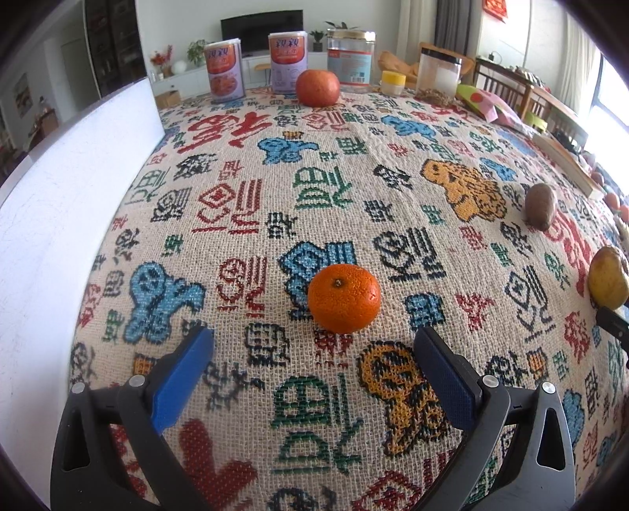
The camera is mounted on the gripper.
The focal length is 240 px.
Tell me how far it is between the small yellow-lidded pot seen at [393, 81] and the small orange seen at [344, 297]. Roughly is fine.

44 centimeters

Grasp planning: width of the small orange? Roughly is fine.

3 centimeters

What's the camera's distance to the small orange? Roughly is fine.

10 centimeters

